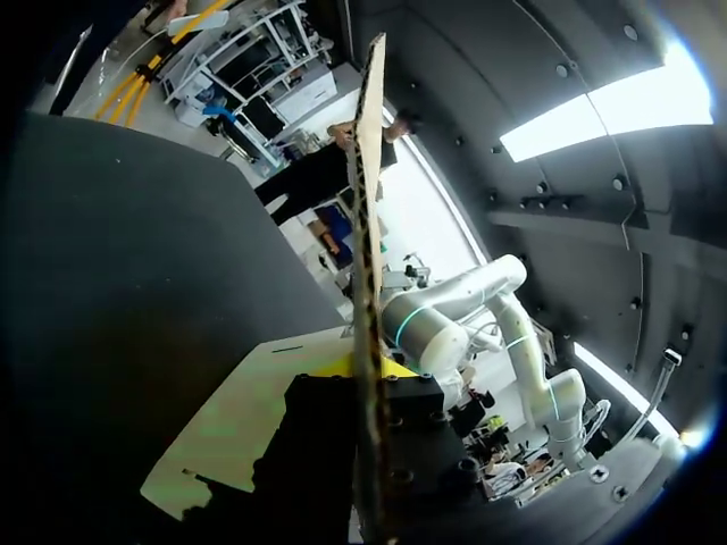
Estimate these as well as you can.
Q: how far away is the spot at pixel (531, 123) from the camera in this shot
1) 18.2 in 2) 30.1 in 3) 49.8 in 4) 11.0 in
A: 3) 49.8 in
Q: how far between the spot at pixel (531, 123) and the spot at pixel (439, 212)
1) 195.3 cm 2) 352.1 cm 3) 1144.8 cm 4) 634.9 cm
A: 2) 352.1 cm
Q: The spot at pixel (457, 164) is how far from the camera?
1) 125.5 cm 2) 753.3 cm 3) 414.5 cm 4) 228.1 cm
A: 3) 414.5 cm
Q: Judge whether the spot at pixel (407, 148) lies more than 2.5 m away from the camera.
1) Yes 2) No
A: 1) Yes
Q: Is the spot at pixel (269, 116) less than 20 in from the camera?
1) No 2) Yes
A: 1) No
